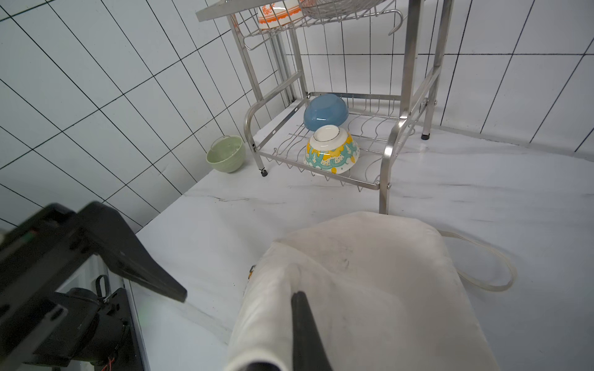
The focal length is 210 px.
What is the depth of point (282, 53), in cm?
72.7
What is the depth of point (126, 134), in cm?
53.0
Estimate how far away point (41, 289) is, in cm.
11.9
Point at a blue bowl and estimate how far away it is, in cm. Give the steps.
Location: (326, 111)
Endpoints: (303, 116), (347, 106)
Apparent size = √((347 − 303)² + (116 − 106)²) = 45 px
Physical size ≈ 10.5 cm
Distance from the camera = focal length × physical size / apparent size = 210 × 10.5 / 45 = 49.0 cm
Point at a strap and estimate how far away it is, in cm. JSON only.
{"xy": [477, 282], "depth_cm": 27.8}
